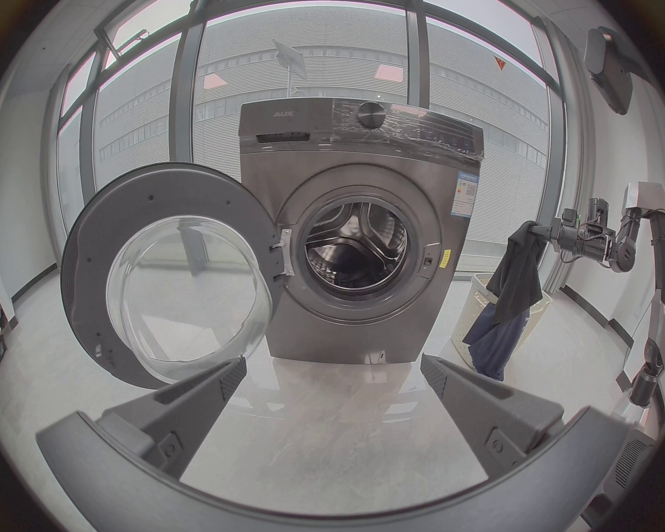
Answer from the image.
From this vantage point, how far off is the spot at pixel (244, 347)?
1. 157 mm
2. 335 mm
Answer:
2.
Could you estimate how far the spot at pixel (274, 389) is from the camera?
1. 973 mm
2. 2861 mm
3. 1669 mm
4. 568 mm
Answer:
4.
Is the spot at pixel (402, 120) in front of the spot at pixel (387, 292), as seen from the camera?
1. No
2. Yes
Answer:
2.
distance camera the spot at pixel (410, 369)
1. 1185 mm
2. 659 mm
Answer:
2.
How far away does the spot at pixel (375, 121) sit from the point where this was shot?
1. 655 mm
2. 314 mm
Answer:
2.
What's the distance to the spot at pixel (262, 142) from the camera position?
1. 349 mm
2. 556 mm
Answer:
1.
